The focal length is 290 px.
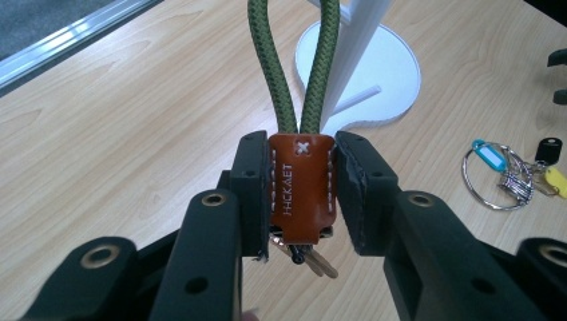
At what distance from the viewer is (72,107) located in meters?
0.32

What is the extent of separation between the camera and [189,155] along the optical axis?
1.032 feet

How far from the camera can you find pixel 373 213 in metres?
0.08

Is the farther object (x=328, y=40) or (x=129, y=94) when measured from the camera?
(x=129, y=94)

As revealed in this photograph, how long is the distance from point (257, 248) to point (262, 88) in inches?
11.75

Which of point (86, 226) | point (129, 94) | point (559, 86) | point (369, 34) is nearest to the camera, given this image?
point (369, 34)

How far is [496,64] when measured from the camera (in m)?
0.43

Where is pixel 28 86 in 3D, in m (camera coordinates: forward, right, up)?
(0.318, -0.281, 0.082)

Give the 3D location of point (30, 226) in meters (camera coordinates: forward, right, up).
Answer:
(0.268, -0.236, -0.063)

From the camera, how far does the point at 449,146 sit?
0.36m

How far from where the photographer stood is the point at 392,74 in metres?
0.38

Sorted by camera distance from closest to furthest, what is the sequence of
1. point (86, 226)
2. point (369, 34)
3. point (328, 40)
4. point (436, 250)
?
point (436, 250) → point (328, 40) → point (369, 34) → point (86, 226)

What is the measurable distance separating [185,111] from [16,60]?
41.04 inches

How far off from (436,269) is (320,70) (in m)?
0.07

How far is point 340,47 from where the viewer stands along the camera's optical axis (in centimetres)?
17.2

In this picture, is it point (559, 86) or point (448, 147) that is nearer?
point (448, 147)

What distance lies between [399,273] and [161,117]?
1.023ft

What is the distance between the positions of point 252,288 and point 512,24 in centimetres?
56.4

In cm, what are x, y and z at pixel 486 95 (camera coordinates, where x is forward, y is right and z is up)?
(40.4, 28.7, 9.0)

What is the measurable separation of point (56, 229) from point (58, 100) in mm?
143

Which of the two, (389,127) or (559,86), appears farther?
(559,86)

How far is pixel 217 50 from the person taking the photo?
14.55 inches

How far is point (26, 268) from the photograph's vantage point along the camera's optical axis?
10.10 inches
